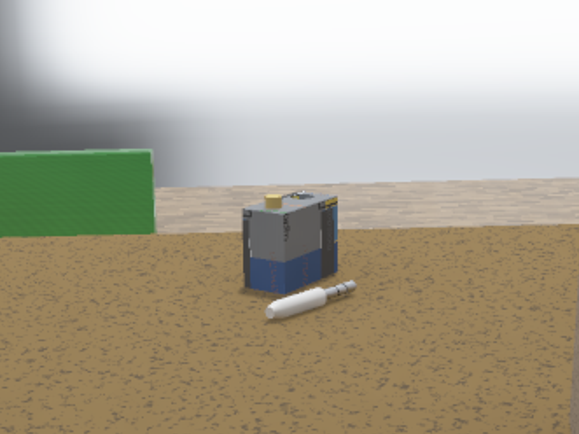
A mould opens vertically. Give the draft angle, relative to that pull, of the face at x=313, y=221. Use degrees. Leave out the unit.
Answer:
0
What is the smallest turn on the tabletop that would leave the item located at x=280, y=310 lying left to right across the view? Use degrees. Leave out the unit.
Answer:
47
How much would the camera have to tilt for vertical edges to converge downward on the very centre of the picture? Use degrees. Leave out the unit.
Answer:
77
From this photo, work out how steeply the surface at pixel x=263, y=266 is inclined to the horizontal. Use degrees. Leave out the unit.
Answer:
90
